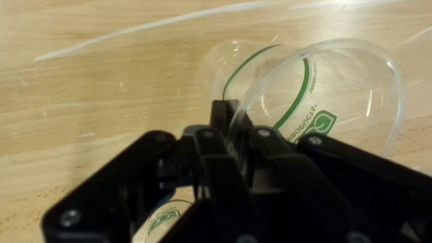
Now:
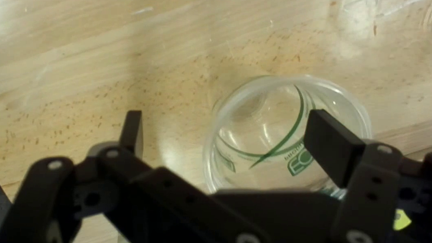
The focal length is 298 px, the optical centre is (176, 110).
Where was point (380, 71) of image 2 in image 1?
hidden
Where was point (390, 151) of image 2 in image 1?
on the gripper
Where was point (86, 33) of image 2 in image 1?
[37, 146]
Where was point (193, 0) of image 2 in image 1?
[127, 132]
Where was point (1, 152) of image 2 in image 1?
out of view
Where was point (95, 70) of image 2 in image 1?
[39, 176]
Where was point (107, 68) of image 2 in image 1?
[50, 175]
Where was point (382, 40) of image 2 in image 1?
hidden
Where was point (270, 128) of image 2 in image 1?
hidden
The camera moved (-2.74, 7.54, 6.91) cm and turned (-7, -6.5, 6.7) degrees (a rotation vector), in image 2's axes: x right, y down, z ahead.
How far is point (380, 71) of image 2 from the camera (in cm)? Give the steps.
Match in image 1: hidden, so can't triangulate
Estimated depth: about 25.5 cm
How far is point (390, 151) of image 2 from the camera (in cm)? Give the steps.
Match in image 1: it moves with the camera, so can't triangulate
Estimated depth: about 11.2 cm
